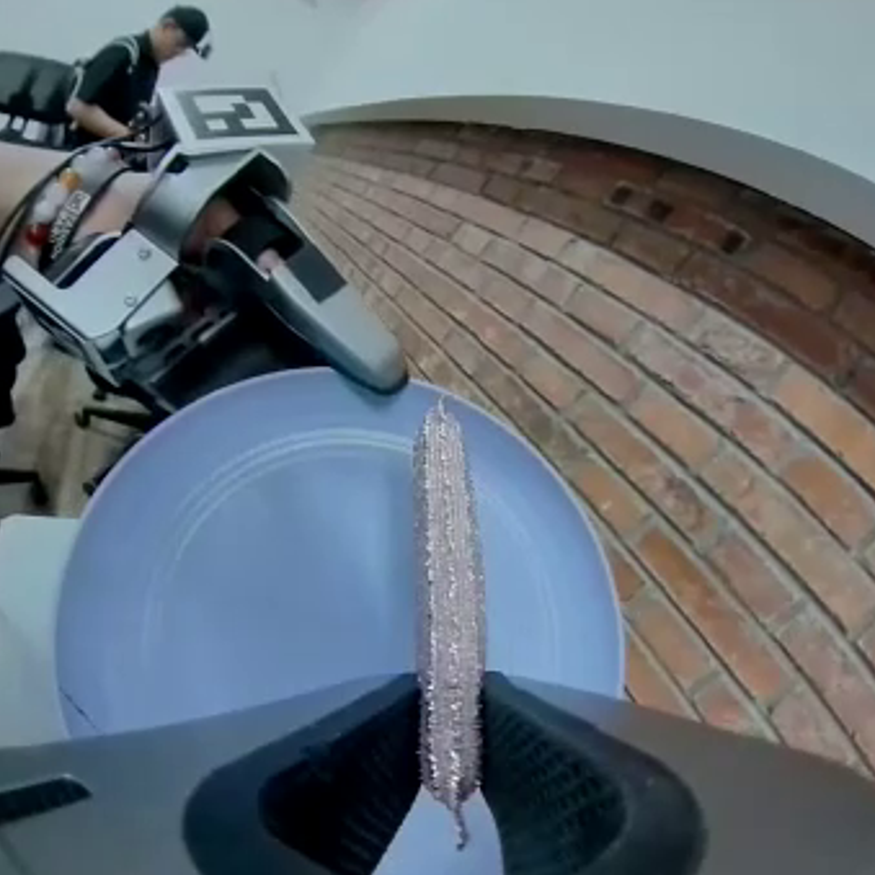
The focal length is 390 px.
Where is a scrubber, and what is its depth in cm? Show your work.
Position in the image: (447, 594)
Opposite edges: (418, 624), (482, 622)
Apparent span = sqrt((482 - 418)^2 + (624 - 622)^2) = 64 px
True span: about 1.8 cm
Depth = focal length * true span / apparent span = 390 * 1.8 / 64 = 11.0 cm
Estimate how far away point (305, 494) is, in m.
0.170
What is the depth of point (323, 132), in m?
1.549
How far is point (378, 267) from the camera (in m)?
0.942
